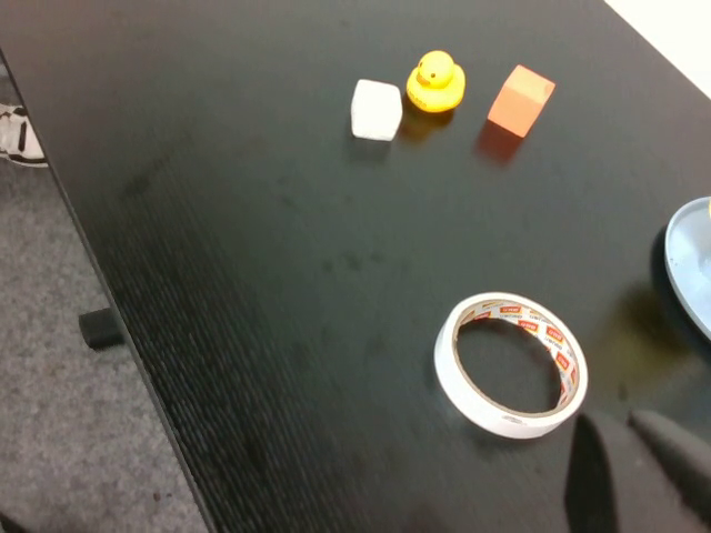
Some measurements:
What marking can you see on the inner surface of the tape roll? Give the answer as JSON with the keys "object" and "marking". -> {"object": "tape roll", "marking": "repeated red and white printed labels"}
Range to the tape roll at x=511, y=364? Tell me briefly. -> Looks like 16.0 inches.
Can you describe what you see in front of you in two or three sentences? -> I see a dark tabletop with several small items spread across it, including a toy duck, two small blocks and a roll of tape. Part of a light blue round dish shows at the right edge, and a grey speckled floor is visible past the table on the left. The blurry dark shapes at the bottom right look like part of my gripper.
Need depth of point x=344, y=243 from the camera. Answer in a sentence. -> I'd estimate 16.9 inches.
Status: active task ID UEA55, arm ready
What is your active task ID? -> It is UEA55.
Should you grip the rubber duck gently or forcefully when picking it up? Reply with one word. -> Gently
